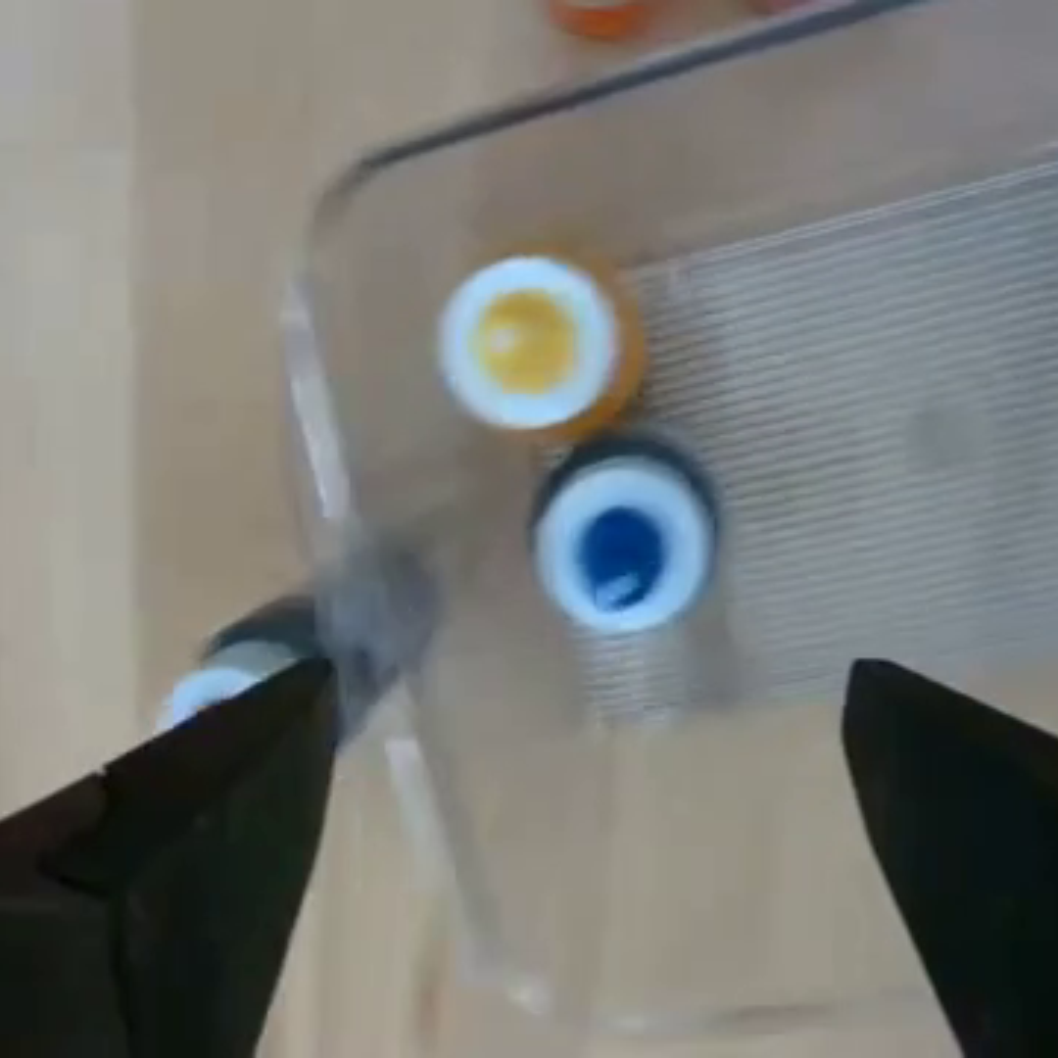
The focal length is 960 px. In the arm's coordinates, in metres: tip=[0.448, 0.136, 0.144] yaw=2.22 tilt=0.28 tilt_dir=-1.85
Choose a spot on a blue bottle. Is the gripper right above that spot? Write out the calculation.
Blue bottle: at (621, 548)
Where the gripper would land: (625, 616)
Error right in the image ≈ -0.001 m
Error up in the image ≈ 0.012 m
Image right, in the arm's axes = (cos(yaw), sin(yaw)) = (cos(2.22), sin(2.22)) = (-0.605, 0.797)
Image up, in the arm's axes = (-sin(yaw), cos(yaw)) = (-0.797, -0.605)
Move = error right × image right + error up × image up = -0.001 × (-0.605, 0.797) + 0.012 × (-0.797, -0.605) = (-0.009, -0.008) m
New position = tip + move = (0.448, 0.136) + (-0.009, -0.008) = (0.439, 0.128) m
Length of the move = √((-0.009)² + (-0.008)²) = 0.012 m
Lined up (within 0.02 m)? 0.012 < 0.02, so yes
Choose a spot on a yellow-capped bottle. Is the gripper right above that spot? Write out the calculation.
Yellow-capped bottle: at (530, 342)
Where the gripper would land: (625, 616)
Error right in the image ≈ -0.015 m
Error up in the image ≈ 0.045 m
Image right, in the arm's axes = (cos(yaw), sin(yaw)) = (cos(2.22), sin(2.22)) = (-0.605, 0.797)
Image up, in the arm's axes = (-sin(yaw), cos(yaw)) = (-0.797, -0.605)
Move = error right × image right + error up × image up = -0.015 × (-0.605, 0.797) + 0.045 × (-0.797, -0.605) = (-0.027, -0.039) m
New position = tip + move = (0.448, 0.136) + (-0.027, -0.039) = (0.421, 0.097) m
Length of the move = √((-0.027)² + (-0.039)²) = 0.047 m
Lined up (within 0.02 m)? 0.047 ≥ 0.02, so no
